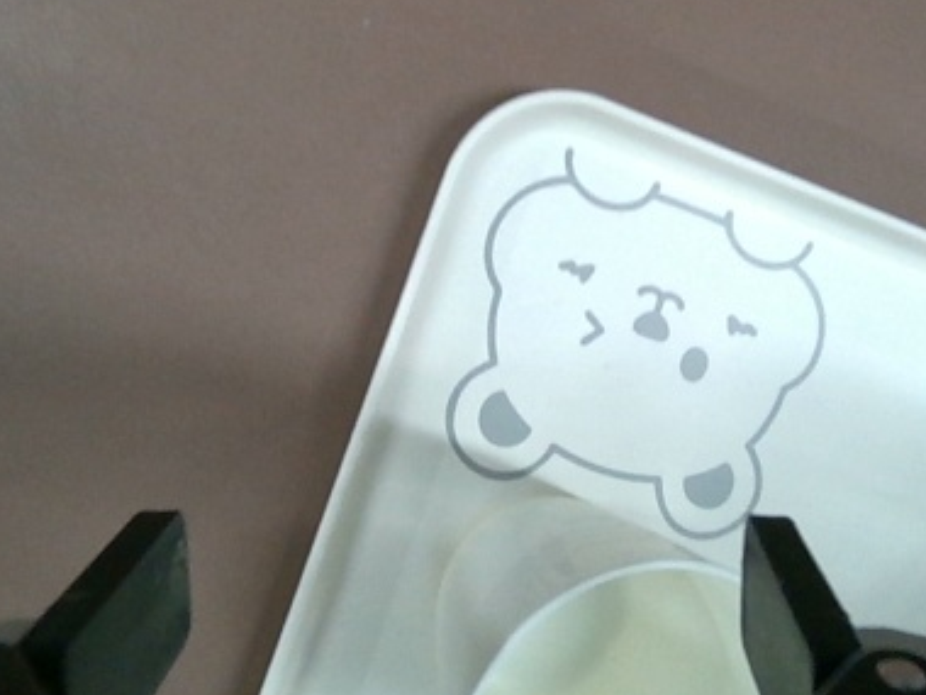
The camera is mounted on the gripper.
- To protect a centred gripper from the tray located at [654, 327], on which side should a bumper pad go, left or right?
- right
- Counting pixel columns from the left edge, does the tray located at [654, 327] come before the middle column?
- no
